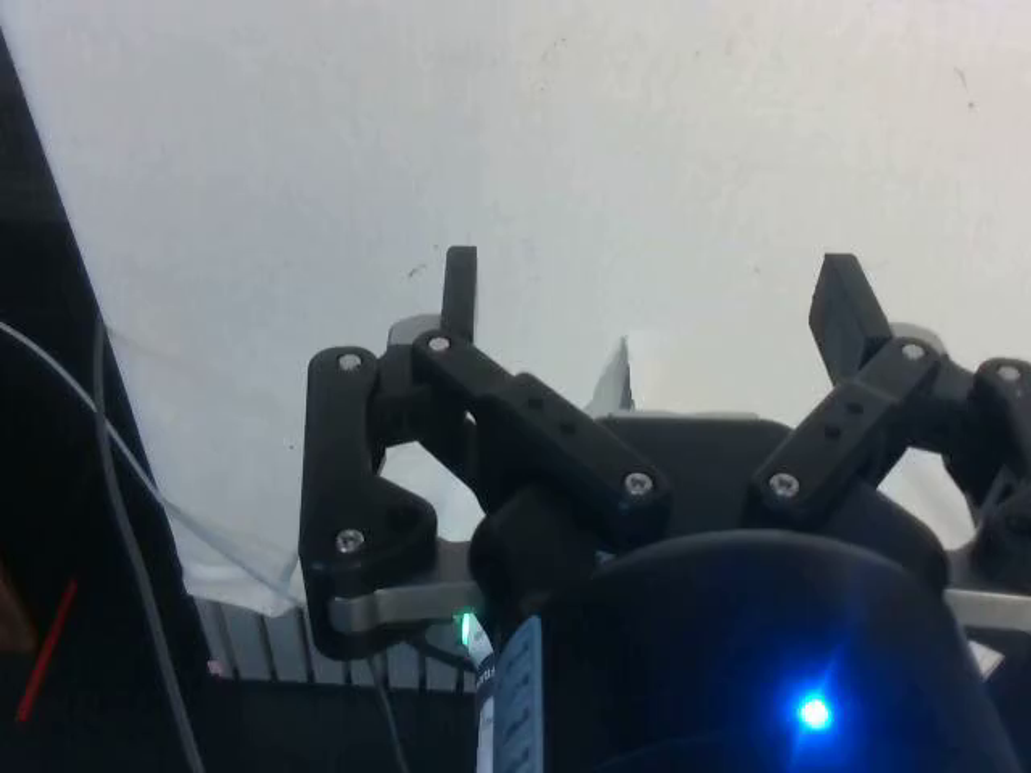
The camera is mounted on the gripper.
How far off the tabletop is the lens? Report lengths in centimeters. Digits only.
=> 52.5
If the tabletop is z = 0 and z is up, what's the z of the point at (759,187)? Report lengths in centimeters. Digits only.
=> 0.0
